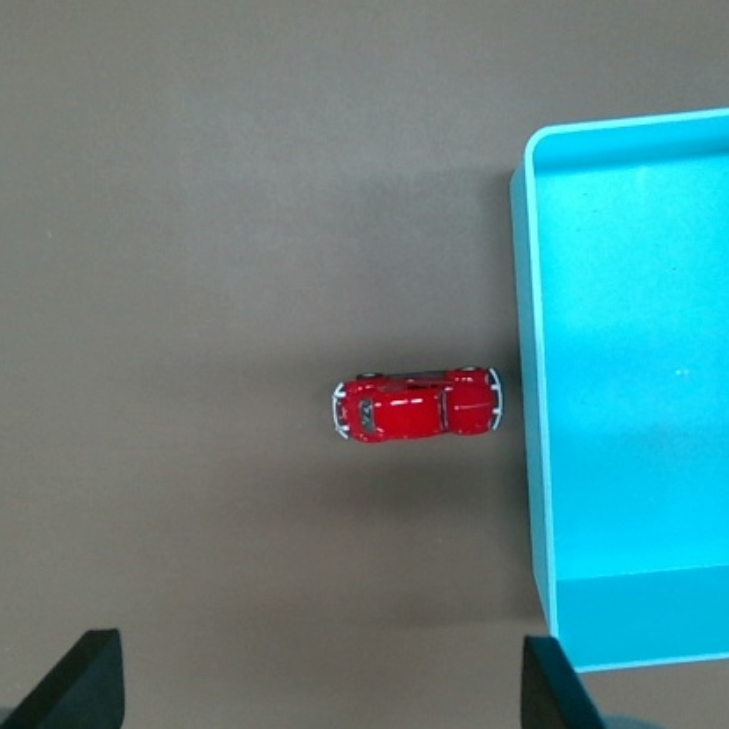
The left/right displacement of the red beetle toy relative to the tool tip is 42 mm right.
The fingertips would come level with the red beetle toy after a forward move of 281 mm.
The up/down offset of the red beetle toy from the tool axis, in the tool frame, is 25 mm up.
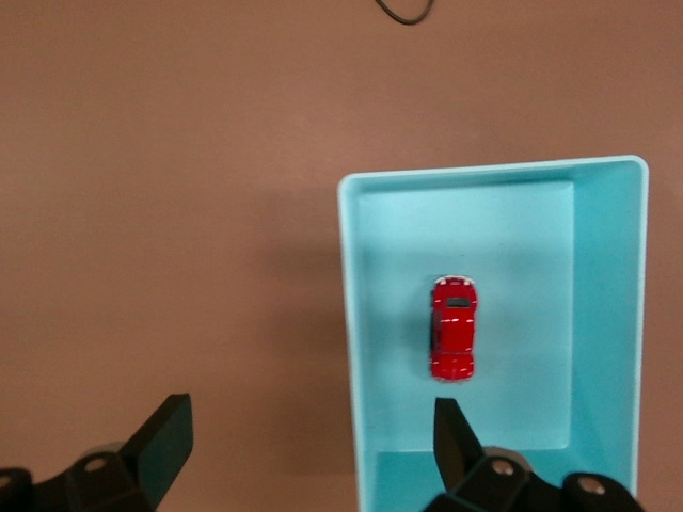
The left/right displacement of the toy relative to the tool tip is 120 mm right.
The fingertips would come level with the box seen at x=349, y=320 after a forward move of 185 mm.
